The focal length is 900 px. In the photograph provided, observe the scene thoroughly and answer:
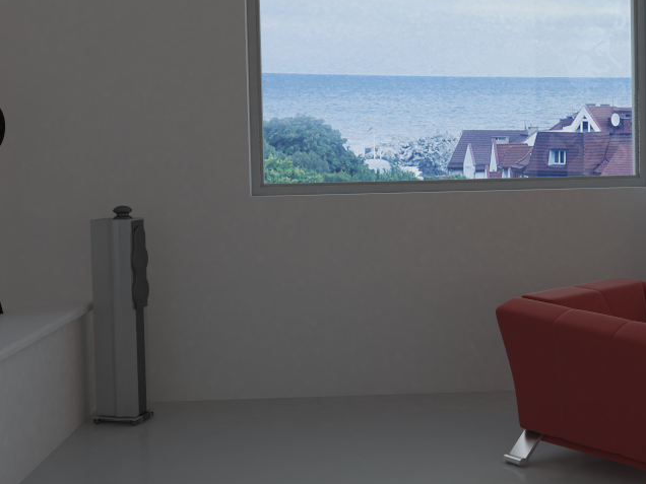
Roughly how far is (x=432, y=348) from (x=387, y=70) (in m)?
1.69

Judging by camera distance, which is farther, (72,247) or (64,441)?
(72,247)

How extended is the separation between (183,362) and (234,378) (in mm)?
314

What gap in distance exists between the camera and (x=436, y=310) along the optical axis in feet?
17.6

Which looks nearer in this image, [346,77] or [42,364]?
[42,364]

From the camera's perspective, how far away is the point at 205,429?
4.88 m

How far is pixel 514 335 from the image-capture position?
4143 mm

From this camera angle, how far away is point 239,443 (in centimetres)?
462

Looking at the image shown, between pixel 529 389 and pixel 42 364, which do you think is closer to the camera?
pixel 529 389

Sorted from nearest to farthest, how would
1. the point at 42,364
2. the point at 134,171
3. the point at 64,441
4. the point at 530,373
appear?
the point at 530,373, the point at 42,364, the point at 64,441, the point at 134,171

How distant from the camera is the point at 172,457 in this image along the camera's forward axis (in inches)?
176

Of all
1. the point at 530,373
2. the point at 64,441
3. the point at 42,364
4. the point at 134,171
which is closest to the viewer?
the point at 530,373

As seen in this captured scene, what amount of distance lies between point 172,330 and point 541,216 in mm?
2289

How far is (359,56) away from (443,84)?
54 centimetres

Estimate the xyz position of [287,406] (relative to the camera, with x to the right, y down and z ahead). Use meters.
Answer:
(-0.20, 0.94, 5.26)

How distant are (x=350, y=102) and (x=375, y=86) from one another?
7.0 inches

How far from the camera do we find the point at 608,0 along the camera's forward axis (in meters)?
5.27

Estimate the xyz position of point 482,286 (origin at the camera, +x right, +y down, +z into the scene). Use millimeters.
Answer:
(953, 266, 5335)

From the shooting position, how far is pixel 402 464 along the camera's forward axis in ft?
13.8

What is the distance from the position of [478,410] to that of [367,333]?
812 millimetres

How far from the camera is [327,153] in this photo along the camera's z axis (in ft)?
17.8

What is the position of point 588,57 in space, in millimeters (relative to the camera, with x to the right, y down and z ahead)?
(1608, -1118, 5306)

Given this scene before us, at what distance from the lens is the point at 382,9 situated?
533 centimetres
